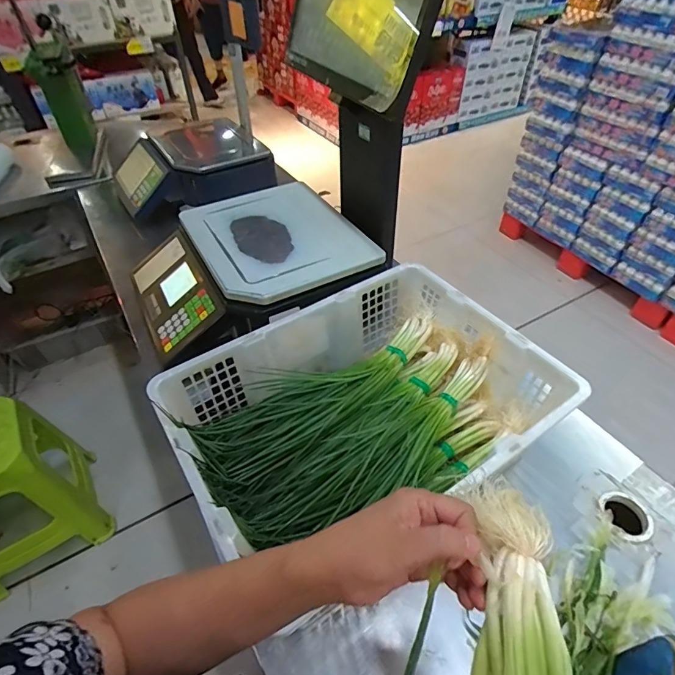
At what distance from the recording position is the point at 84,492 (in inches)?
49.45

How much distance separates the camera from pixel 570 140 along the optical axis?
2001 millimetres

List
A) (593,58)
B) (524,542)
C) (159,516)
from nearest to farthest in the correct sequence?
1. (524,542)
2. (159,516)
3. (593,58)

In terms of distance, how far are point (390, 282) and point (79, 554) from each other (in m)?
1.278

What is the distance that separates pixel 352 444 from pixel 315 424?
0.057 meters

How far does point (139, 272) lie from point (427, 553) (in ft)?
2.557

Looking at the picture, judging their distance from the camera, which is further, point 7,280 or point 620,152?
point 620,152

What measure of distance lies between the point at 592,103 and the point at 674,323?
3.392ft

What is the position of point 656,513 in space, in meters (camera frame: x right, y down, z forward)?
(0.445, 0.246, 0.601)

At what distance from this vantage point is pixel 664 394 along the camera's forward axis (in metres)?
1.949

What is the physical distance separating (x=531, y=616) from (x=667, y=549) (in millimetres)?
452

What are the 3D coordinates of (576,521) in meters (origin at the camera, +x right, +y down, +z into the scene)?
(0.332, 0.255, 0.599)

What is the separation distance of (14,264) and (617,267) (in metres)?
2.365

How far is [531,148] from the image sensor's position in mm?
2192

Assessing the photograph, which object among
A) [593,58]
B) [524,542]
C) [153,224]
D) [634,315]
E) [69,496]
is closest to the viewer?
[524,542]

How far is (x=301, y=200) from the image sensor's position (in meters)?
0.925

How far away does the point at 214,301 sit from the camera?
737 millimetres

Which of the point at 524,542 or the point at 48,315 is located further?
the point at 48,315

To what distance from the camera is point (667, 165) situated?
170.7cm

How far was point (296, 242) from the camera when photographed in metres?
0.791

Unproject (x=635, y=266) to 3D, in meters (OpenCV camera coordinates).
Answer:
(1.347, -0.319, 1.948)

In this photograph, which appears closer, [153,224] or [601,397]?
[153,224]

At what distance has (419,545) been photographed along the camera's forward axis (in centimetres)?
26.7
